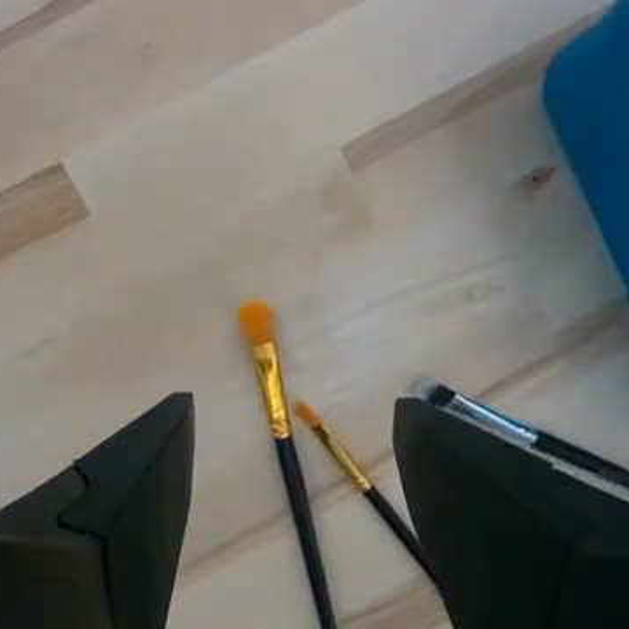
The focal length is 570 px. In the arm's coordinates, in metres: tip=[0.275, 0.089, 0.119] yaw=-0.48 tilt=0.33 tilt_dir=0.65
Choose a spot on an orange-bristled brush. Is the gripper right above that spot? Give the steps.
Orange-bristled brush: at (257, 315)
Spot straight below the gripper: (229, 354)
Gap right in the picture ≈ 0.011 m
Gap up in the picture ≈ 0.015 m
Picture right, in the arm's axes = (cos(yaw), sin(yaw)) = (cos(-0.48), sin(-0.48)) = (0.887, -0.462)
Picture up, in the arm's axes = (-sin(yaw), cos(yaw)) = (0.462, 0.887)
Move = gap right * picture right + gap up * picture up = 0.011 * (0.887, -0.462) + 0.015 * (0.462, 0.887) = (0.017, 0.008) m
Goal = tip + move = (0.275, 0.089) + (0.017, 0.008) = (0.292, 0.097) m
Distance to move = sqrt(0.017^2 + 0.008^2) = 0.019 m
Lined up (within 0.02 m)? 0.019 < 0.02, so yes
